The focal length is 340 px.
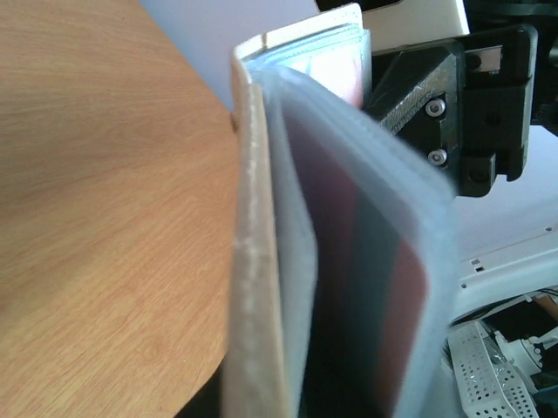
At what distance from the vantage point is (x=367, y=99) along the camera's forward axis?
0.13 meters

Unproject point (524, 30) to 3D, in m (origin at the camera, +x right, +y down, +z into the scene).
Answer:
(0.093, -0.066, 0.127)

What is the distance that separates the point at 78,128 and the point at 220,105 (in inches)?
13.66

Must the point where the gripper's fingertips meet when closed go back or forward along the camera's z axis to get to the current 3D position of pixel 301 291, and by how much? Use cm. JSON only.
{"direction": "back", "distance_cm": 3.2}

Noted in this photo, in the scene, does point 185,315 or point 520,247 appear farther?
point 520,247

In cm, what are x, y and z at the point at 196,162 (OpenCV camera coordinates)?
(-11.4, -6.3, 49.1)

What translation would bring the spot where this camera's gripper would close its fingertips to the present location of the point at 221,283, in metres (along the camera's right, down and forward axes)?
(-0.062, 0.053, 0.291)

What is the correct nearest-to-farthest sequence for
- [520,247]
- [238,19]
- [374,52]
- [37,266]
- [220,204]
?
[374,52]
[37,266]
[520,247]
[220,204]
[238,19]

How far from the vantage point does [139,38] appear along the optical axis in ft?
1.90

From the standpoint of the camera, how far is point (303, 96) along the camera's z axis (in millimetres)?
80

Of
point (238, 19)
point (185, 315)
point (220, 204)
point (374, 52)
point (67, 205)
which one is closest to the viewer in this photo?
point (374, 52)

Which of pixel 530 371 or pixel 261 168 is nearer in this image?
pixel 261 168

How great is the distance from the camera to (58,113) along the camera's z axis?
1.147 feet

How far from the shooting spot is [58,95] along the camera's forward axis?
0.36 meters

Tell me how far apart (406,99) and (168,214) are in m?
0.32

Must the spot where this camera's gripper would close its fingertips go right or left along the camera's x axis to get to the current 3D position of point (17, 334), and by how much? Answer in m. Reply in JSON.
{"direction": "left", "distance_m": 0.167}

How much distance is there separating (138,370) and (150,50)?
20.73 inches

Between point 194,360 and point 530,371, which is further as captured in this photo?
point 530,371

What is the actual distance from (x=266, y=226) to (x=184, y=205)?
0.37m

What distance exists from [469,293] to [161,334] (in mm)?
323

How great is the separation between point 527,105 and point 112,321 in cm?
29.6

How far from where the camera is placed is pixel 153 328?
0.29 meters

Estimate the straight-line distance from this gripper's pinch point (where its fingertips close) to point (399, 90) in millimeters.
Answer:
92

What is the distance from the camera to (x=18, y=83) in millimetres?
333

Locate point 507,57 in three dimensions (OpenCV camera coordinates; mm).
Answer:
(91, -58, 132)

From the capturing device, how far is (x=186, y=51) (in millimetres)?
692

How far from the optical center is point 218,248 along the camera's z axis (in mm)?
418
